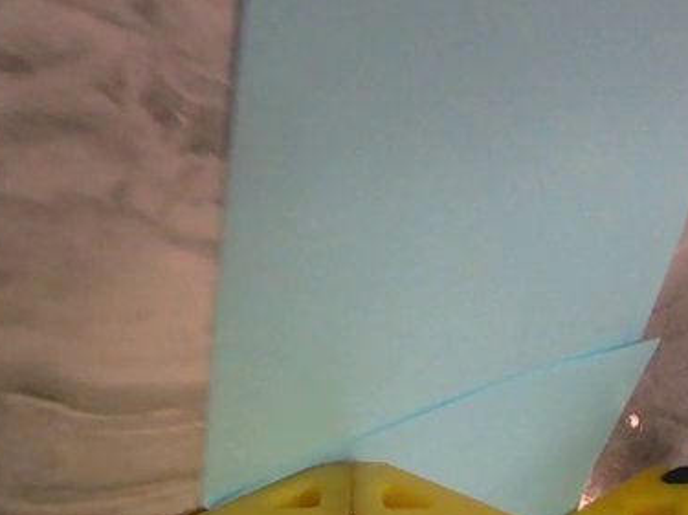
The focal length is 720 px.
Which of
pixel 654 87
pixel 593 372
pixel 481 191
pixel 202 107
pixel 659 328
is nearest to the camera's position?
pixel 202 107

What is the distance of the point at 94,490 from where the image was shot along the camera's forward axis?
66 millimetres

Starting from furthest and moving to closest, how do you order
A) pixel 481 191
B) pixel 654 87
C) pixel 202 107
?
pixel 654 87 > pixel 481 191 > pixel 202 107

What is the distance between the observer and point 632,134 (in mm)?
117

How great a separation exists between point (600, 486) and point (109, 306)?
0.483 ft

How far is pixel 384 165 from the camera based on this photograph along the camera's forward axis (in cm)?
7.7

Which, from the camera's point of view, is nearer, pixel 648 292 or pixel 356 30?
pixel 356 30

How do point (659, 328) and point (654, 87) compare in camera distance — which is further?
point (659, 328)

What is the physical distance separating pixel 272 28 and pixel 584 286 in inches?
3.24

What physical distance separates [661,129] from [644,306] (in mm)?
42

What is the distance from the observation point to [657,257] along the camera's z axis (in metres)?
0.145

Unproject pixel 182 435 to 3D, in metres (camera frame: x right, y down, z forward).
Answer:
(-0.016, 0.018, 0.072)

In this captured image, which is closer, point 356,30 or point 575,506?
point 356,30

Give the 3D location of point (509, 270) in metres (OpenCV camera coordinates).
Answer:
(0.024, 0.002, 0.104)

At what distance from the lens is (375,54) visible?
7.0 centimetres

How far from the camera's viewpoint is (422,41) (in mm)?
74

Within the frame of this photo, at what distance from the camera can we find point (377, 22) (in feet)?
0.227

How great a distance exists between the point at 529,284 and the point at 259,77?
6.2cm

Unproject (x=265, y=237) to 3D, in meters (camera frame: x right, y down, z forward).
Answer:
(-0.008, -0.002, 0.069)

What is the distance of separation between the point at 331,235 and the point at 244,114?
0.018 m

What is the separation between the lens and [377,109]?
73 mm

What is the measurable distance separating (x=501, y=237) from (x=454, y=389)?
0.024 metres

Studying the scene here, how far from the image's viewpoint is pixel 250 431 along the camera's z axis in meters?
0.078
